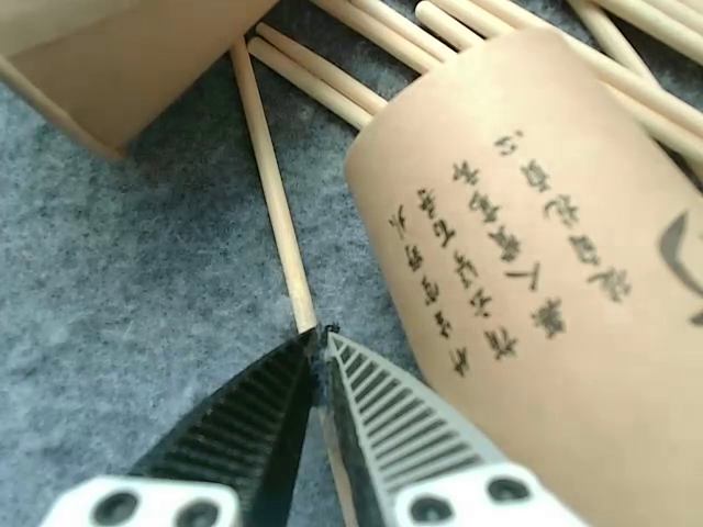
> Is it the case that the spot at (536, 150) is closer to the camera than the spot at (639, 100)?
yes
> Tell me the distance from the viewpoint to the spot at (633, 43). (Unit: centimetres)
14.2 centimeters
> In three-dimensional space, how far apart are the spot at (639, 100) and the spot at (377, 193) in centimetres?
8.5 centimeters
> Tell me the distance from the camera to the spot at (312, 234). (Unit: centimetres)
14.0 centimeters
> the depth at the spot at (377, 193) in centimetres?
9.5 centimeters
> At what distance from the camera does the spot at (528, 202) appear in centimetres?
7.8 centimeters
